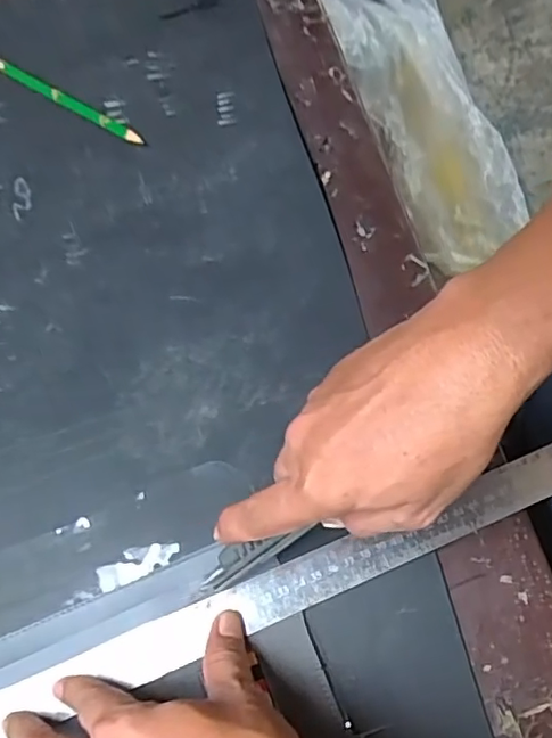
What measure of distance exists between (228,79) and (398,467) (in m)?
0.361

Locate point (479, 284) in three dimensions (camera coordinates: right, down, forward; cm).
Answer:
(8.7, -3.4, 26.8)

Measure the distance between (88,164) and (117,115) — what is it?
49 mm

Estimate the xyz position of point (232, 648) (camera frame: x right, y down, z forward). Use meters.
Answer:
(-0.020, 0.145, 0.326)

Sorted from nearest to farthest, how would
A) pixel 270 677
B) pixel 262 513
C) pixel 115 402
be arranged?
pixel 262 513 → pixel 270 677 → pixel 115 402

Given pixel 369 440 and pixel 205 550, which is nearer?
pixel 369 440

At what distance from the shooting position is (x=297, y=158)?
0.470 metres

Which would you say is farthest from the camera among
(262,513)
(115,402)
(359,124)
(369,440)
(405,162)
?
(405,162)

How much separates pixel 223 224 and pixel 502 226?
3.084 ft

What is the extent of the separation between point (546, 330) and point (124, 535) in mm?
258

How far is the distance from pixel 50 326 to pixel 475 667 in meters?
0.331

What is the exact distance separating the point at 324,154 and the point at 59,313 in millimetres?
210

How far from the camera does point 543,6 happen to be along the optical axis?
5.366ft

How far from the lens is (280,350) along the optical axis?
1.375 ft

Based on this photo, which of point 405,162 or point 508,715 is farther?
point 405,162

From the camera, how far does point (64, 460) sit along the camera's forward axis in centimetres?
40.6

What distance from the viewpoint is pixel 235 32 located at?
0.536 metres

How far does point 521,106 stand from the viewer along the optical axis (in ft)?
4.998

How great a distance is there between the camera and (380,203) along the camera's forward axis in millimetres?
461

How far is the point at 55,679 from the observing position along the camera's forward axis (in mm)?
352

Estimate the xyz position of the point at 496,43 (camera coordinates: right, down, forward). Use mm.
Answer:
(542, -754, 1597)

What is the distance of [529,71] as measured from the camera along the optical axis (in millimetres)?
1556

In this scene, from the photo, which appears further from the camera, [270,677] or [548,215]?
[270,677]
